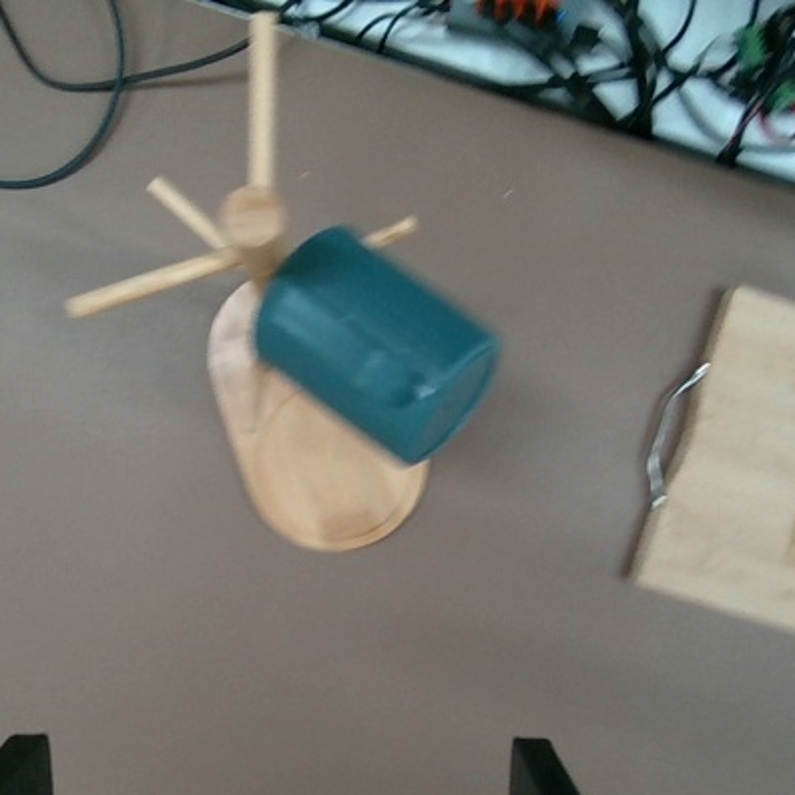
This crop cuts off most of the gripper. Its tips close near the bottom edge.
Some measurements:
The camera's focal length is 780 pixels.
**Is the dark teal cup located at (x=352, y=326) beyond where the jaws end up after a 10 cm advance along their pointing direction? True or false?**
True.

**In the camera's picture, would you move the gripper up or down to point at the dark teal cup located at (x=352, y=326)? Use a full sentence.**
To point straight at the dark teal cup located at (x=352, y=326), the robot's hand shifts in its camera picture up.

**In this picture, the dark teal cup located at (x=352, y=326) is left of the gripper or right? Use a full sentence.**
Horizontally, the dark teal cup located at (x=352, y=326) is offset from the gripper to the right.

